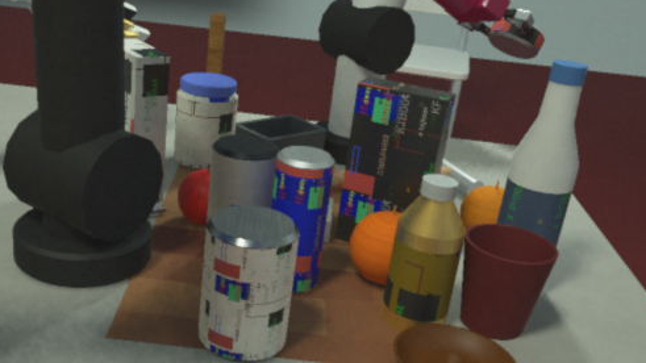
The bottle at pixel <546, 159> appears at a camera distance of 71 cm.
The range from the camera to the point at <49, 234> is 67 cm.
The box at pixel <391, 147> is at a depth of 78 cm.
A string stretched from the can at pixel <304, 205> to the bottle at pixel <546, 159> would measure 23 cm.
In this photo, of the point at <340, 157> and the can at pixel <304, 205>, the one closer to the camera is the can at pixel <304, 205>.
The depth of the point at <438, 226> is 64 cm.
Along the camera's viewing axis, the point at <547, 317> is 73 cm out.
